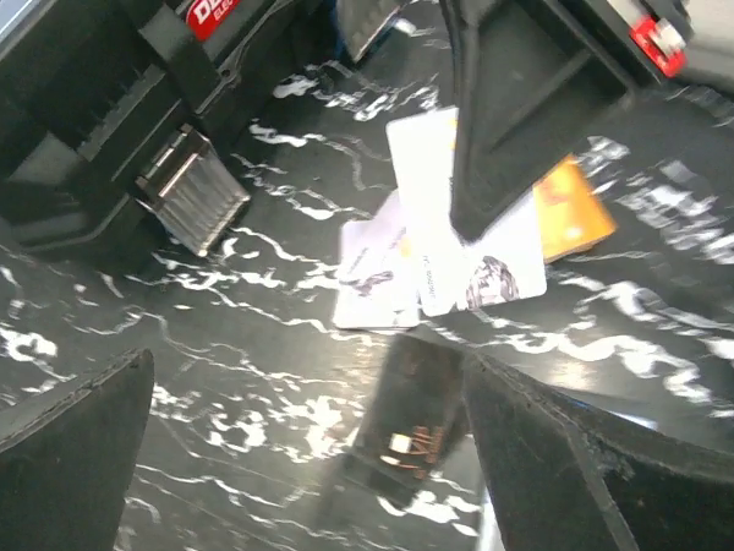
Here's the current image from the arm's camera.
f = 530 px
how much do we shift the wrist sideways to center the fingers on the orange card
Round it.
7 in right
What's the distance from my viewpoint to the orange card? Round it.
15 in
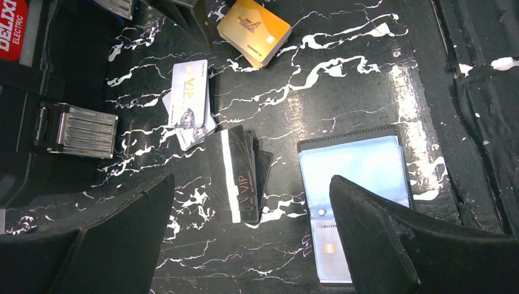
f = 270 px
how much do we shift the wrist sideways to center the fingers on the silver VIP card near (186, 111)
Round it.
3 in left
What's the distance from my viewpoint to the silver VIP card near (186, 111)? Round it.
14 in
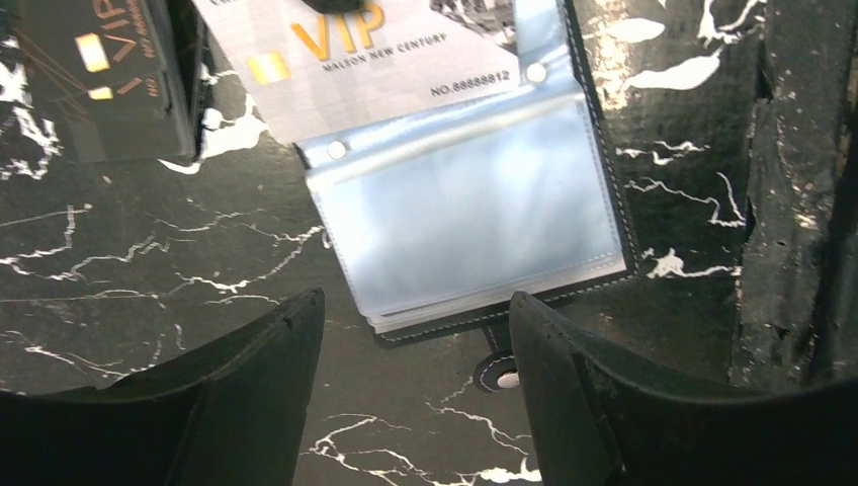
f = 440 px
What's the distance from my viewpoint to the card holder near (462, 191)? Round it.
6 in
